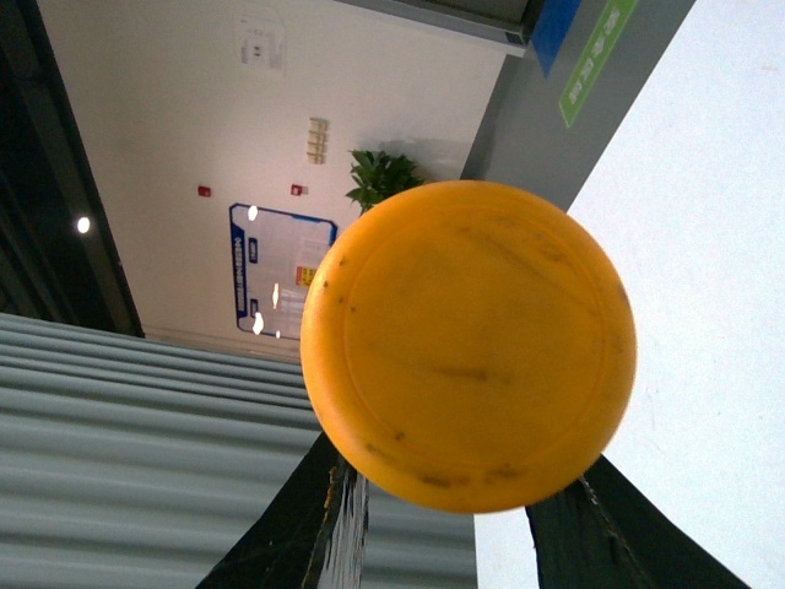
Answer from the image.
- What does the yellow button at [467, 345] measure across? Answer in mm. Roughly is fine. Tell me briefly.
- 46 mm or so.
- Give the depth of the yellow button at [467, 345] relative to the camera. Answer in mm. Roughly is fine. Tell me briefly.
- Approximately 65 mm.
